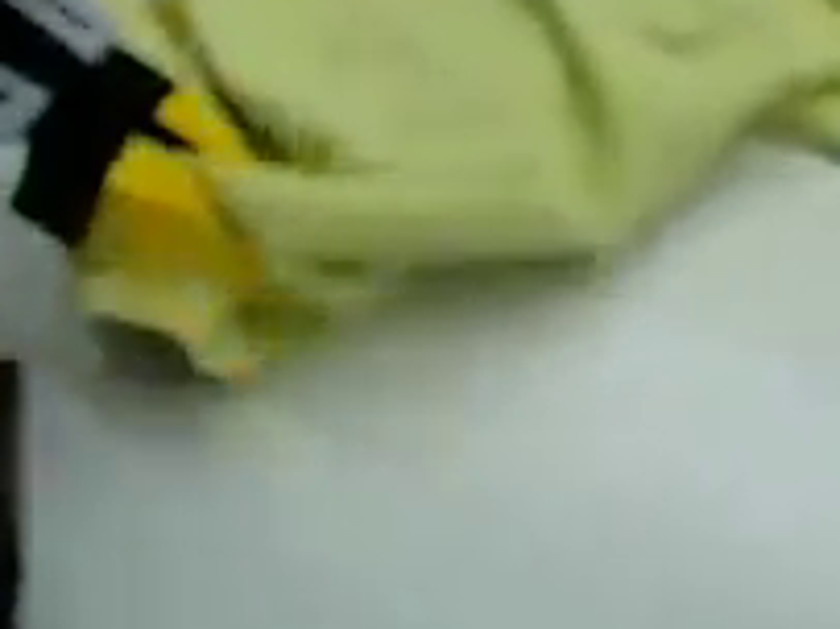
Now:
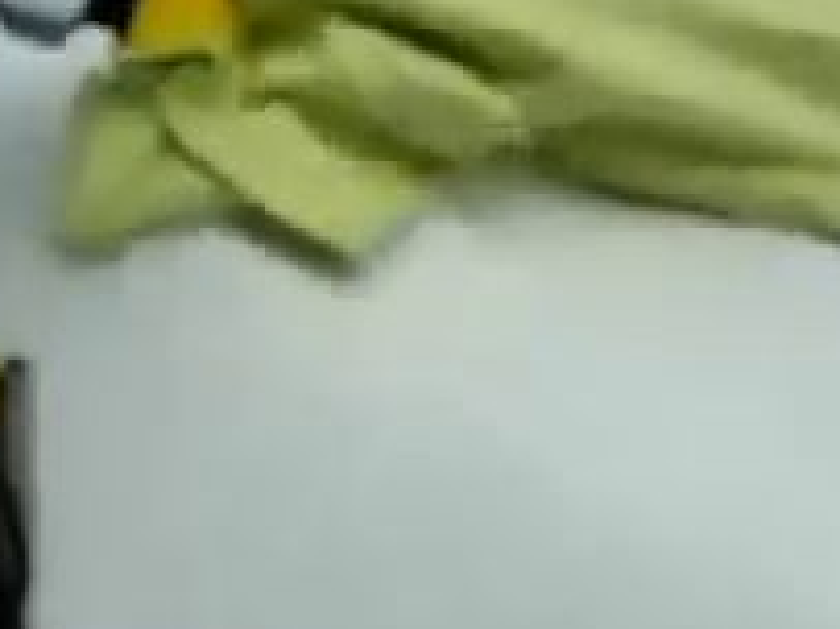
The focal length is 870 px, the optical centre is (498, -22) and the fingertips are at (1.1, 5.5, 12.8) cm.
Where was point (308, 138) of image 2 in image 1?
[326, 61]
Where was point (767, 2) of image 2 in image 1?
out of view
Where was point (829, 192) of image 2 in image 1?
out of view
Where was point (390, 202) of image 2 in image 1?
[407, 126]
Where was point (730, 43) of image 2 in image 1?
out of view
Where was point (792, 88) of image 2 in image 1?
[805, 20]
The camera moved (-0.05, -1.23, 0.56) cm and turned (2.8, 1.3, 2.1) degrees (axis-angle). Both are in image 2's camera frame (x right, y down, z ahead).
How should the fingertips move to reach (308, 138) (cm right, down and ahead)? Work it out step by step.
Match in image 1: (326, 61)
Lens distortion: too large to triangulate
Depth by eye: about 28.0 cm
Right of the camera: about -6.3 cm
Down from the camera: about 5.3 cm
Offset = (right, down, depth) - fingertips = (-6.3, 5.3, 28.0) - (1.1, 5.5, 12.8) = (-7.4, -0.2, 15.2) cm
Is that point where the fingertips would close? no
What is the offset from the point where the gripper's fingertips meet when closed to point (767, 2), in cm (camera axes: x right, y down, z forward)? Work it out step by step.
Match in image 1: out of view, so can't triangulate
Depth by eye: about 30.8 cm
Right of the camera: about 9.9 cm
Down from the camera: about 0.8 cm
Offset = (right, down, depth) - fingertips = (9.9, 0.8, 30.8) - (1.1, 5.5, 12.8) = (8.8, -4.7, 18.0) cm
Is that point where the fingertips would close? no
